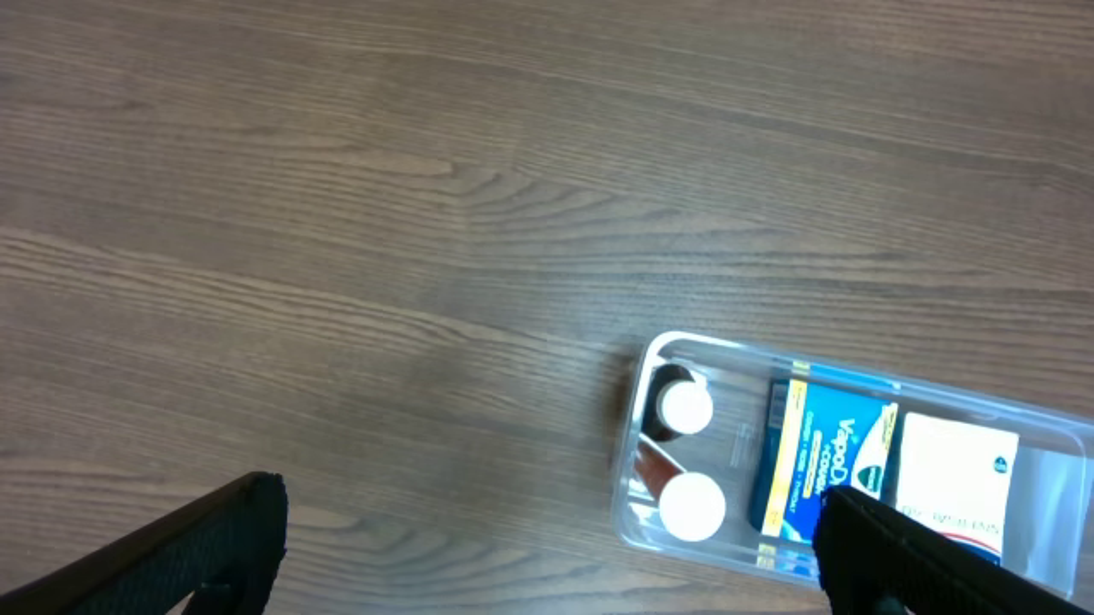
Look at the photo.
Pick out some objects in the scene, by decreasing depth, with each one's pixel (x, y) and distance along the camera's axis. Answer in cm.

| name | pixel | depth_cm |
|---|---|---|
| clear plastic bin | [1045, 544] | 37.6 |
| bottle with white cap | [677, 404] | 31.5 |
| bottle with white cap | [691, 506] | 28.6 |

